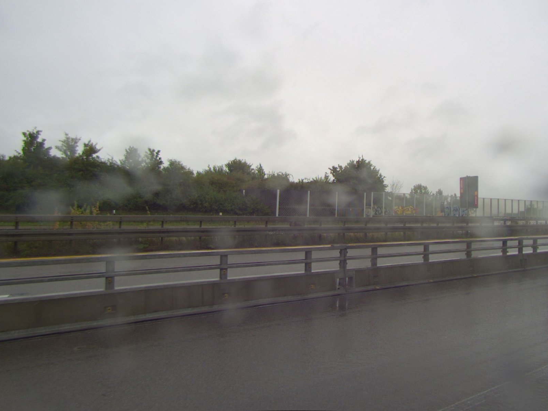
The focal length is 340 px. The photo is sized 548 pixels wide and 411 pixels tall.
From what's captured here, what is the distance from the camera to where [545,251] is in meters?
6.15

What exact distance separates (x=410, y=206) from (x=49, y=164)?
1698 inches

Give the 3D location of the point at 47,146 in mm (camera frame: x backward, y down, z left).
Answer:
(-34525, -5518, 21988)

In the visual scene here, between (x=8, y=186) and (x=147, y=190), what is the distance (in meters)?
11.0

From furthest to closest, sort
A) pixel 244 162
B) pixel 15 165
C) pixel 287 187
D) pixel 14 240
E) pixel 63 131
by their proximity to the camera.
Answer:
pixel 244 162 > pixel 287 187 > pixel 63 131 > pixel 15 165 > pixel 14 240

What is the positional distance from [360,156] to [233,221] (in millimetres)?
38735

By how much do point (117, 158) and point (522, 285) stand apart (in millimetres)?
37213

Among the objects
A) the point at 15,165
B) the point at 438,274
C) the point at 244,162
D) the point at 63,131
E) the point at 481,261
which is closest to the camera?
the point at 438,274

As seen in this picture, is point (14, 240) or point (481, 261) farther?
point (14, 240)

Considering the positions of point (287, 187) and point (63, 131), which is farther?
point (287, 187)

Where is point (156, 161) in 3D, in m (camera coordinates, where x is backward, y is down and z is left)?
(-37.84, -4.59, 12.79)

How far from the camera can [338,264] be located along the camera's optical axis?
6.15 metres

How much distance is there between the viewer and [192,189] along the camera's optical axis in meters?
38.3

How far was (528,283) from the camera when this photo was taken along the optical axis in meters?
6.30

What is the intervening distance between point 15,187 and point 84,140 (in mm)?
7275

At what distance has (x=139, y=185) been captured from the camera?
118 feet

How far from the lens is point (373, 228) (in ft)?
52.4

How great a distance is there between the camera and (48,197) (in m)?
31.9

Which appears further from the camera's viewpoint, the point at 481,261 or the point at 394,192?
the point at 394,192

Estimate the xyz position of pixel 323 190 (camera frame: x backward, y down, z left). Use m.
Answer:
(-42.09, -1.81, -6.28)

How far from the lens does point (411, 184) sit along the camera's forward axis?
228 ft

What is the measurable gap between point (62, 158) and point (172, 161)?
10134 millimetres

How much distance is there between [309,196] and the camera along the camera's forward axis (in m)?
41.4
